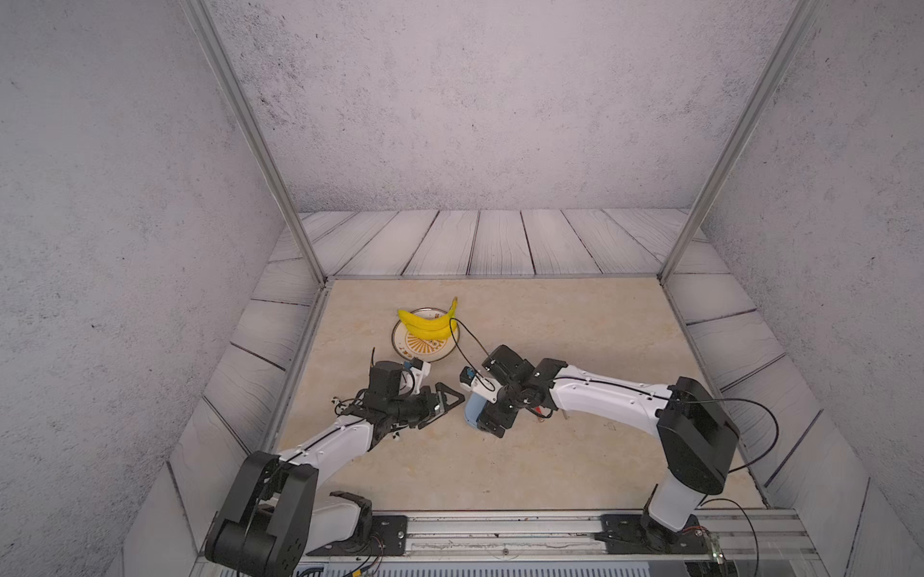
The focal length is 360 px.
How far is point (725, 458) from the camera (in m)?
0.467
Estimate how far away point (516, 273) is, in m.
1.268
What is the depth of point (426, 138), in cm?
92.5
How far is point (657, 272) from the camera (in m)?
1.259
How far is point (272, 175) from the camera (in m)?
0.963
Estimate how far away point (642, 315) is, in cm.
113.4
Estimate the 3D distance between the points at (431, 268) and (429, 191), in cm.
28.9
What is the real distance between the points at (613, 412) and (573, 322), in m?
0.600
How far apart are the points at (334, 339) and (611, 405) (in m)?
0.828
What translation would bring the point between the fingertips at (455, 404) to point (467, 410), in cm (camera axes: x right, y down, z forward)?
2.7, 1.2, -0.5
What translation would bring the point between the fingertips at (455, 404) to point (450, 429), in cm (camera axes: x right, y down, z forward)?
-1.5, 7.4, 4.9
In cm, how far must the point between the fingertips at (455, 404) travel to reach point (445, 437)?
9.7
